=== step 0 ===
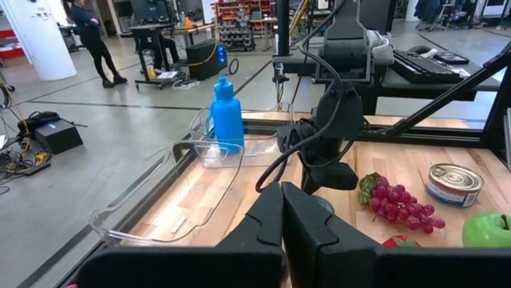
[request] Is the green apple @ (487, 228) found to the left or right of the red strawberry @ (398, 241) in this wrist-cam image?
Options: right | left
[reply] right
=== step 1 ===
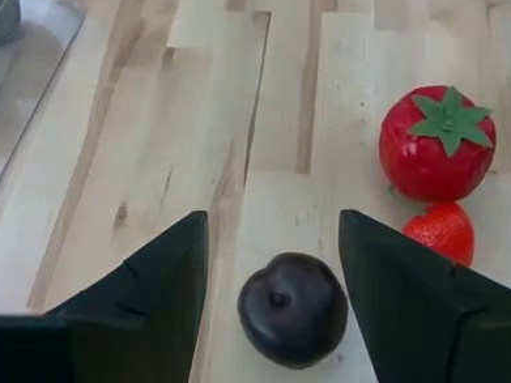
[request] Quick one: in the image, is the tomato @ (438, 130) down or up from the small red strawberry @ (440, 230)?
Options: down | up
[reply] up
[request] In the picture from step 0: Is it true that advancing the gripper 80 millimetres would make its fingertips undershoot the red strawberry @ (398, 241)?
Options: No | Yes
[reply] Yes
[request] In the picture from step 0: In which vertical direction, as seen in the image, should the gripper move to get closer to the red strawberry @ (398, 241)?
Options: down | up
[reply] down
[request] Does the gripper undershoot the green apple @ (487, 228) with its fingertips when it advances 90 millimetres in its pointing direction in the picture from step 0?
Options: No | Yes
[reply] Yes
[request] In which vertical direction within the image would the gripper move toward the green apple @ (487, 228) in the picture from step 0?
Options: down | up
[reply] down
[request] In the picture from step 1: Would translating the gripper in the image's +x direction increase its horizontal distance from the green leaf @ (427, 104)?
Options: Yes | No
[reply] No
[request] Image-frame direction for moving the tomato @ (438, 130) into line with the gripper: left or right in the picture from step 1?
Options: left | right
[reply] left
